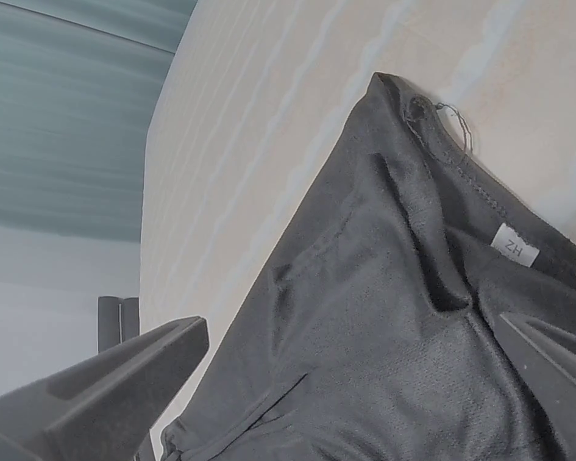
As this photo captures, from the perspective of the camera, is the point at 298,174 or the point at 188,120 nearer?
the point at 298,174

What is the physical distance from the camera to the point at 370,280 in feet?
0.50

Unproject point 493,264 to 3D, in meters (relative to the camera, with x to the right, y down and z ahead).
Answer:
(0.078, 0.016, 0.108)

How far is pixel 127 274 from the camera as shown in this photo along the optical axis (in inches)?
94.03

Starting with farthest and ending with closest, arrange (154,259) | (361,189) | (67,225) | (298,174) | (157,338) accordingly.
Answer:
(67,225) → (154,259) → (298,174) → (361,189) → (157,338)

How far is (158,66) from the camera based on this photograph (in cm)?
143.2

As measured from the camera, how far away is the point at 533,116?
0.329ft

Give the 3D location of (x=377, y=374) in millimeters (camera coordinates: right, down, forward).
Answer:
(43, 75, 155)

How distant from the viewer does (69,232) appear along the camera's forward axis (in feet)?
7.29

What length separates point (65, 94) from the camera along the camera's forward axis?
55.62 inches

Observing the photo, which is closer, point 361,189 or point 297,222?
point 361,189

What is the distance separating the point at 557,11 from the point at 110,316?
262.5 cm

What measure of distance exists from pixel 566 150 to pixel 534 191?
0.02 metres

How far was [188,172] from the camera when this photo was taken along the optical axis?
0.57 metres

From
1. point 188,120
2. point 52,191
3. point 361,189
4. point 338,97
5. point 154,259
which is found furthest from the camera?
point 52,191

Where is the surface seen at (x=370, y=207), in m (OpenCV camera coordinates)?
(0.040, -0.011, 0.151)

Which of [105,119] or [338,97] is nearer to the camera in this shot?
[338,97]

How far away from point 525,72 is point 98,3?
1675 mm

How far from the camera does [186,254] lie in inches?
20.23

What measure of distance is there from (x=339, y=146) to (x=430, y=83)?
0.220 feet

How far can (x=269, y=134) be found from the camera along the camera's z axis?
0.30m

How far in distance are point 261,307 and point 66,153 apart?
6.619ft

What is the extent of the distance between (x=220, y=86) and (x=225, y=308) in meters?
0.33
